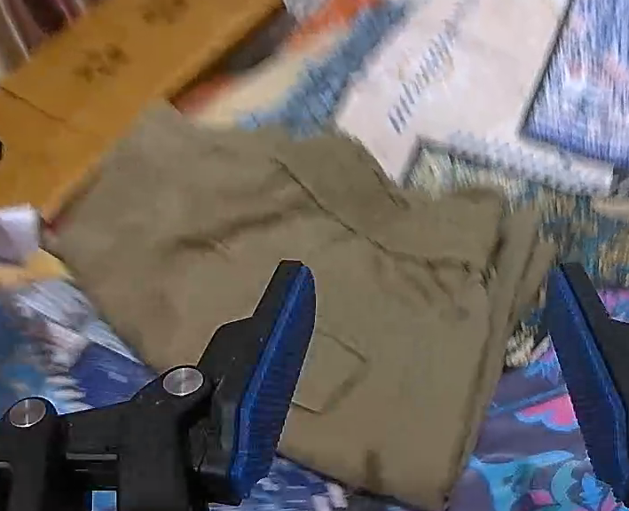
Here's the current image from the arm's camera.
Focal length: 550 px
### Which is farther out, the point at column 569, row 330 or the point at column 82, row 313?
the point at column 82, row 313

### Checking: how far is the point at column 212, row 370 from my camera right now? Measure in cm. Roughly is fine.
~9 cm

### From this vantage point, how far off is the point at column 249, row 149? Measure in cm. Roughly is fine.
~37 cm

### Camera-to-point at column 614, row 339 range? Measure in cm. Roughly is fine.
~8 cm

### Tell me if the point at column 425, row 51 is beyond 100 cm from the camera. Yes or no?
no

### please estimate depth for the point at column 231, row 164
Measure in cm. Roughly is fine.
~37 cm

